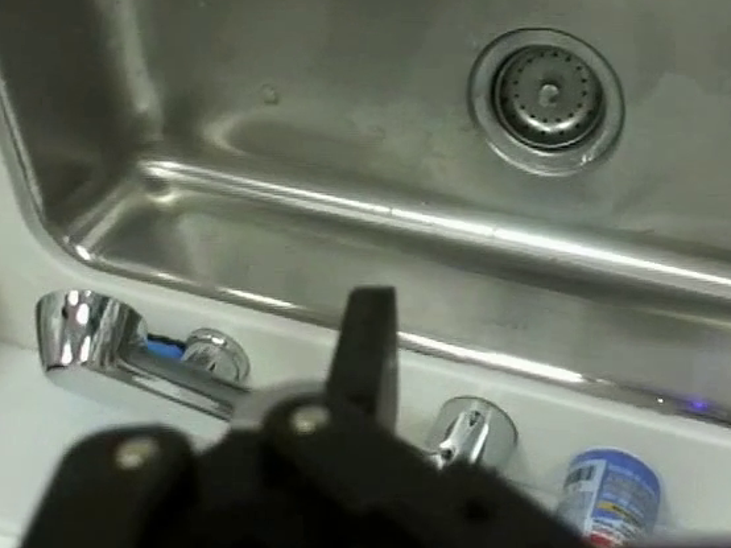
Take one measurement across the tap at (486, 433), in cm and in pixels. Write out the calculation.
Real size ≈ 6.0 cm
Endpoints: (431, 431), (517, 435)
Size in the image = sqrt((517 - 431)^2 + (435 - 431)^2) = 86 px
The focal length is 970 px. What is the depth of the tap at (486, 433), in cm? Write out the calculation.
Distance from the camera = focal length * real size / size in the image = 970 * 6.0 / 86 = 67.7 cm
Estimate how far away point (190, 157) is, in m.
0.842
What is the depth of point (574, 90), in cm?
70.0
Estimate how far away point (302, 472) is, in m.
0.107
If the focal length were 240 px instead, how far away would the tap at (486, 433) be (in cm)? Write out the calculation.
Distance from the camera = focal length * real size / size in the image = 240 * 6.0 / 86 = 16.7 cm
